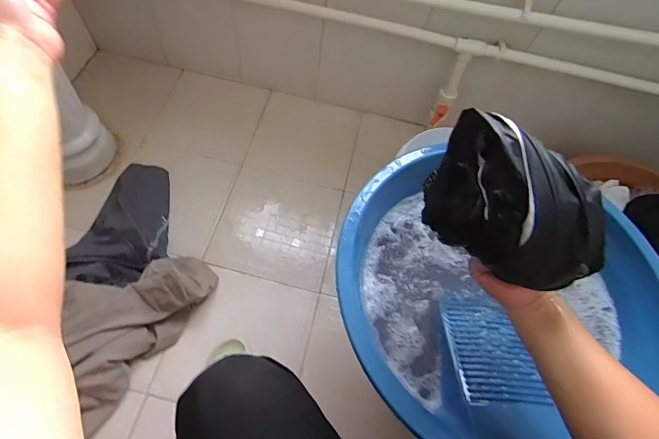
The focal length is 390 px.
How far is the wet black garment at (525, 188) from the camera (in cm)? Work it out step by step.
Edge pixels: (441, 161), (603, 266)
True size ≈ 19.7 cm
Size in the image = √((603 − 441)² + (266 − 161)²) = 193 px
Depth = focal length × true size ÷ size in the image = 390 × 19.7 ÷ 193 = 39.8 cm
